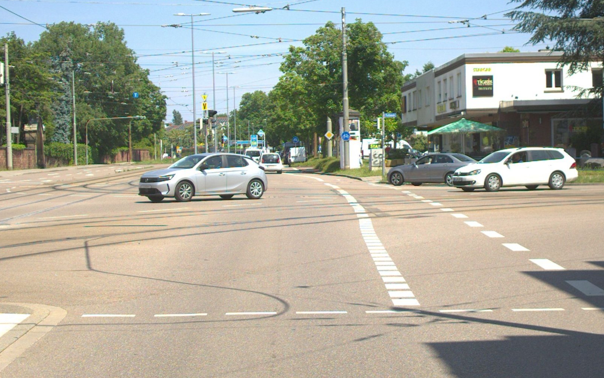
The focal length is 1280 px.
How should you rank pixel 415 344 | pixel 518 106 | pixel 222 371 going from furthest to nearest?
pixel 518 106 > pixel 415 344 > pixel 222 371

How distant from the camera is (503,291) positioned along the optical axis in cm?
1369

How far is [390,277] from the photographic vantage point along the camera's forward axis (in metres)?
15.2

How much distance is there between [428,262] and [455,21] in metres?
22.7

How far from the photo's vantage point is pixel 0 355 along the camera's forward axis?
9.71 m

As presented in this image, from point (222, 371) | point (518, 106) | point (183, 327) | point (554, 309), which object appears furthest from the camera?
point (518, 106)

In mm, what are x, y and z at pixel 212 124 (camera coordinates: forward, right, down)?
(65692, -4597, -3302)

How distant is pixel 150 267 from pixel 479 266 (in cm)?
428

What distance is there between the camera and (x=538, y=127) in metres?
74.2

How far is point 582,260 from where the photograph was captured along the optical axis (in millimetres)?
17193

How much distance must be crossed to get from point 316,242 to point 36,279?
6560mm

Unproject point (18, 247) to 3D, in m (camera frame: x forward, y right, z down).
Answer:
(20.60, -4.57, 0.94)

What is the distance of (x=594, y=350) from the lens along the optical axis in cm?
984

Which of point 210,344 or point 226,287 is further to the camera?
point 226,287

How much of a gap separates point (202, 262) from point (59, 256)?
8.32ft

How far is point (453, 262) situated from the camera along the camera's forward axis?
17.1 m

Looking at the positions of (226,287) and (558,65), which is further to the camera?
(558,65)

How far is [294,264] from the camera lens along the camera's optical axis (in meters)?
17.0

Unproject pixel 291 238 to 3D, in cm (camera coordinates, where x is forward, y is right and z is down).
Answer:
(2183, -18, 84)

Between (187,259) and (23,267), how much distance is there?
2.33m

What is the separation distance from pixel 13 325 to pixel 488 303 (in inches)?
183

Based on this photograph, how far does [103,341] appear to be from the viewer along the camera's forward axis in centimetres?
1042

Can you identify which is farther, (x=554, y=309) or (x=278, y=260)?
(x=278, y=260)
